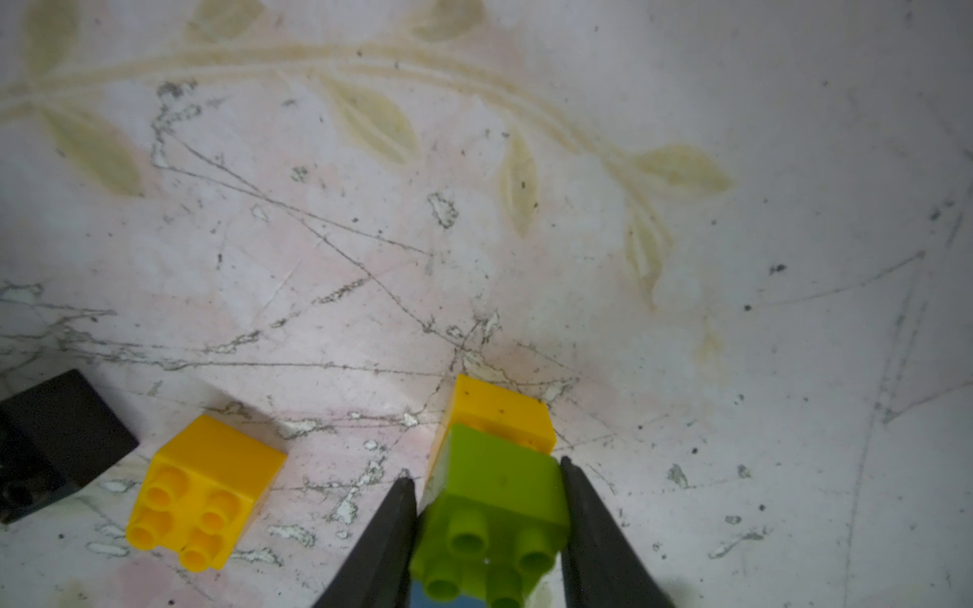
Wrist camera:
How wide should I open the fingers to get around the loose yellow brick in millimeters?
31 mm.
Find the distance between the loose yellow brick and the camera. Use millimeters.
102 mm.
